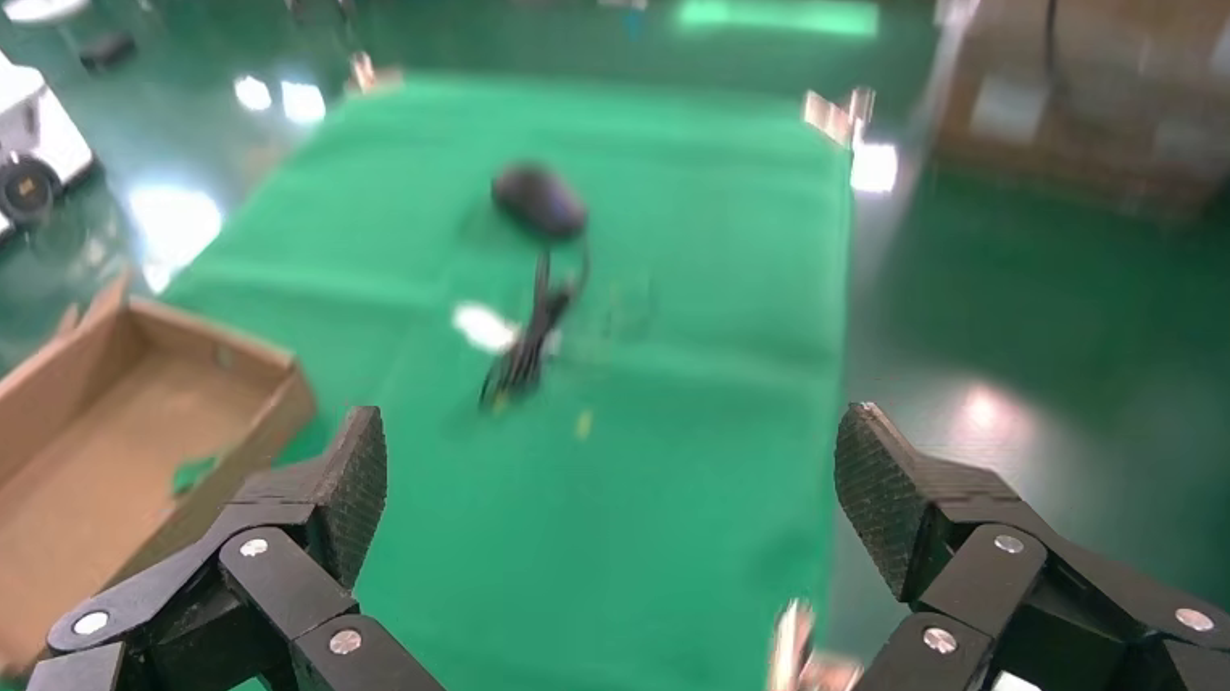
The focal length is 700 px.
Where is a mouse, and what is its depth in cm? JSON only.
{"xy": [531, 194], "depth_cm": 64.0}
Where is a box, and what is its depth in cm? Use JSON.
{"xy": [33, 508], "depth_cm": 48.8}
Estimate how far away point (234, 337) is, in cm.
50.8
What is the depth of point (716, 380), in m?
0.528
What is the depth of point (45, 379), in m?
0.515
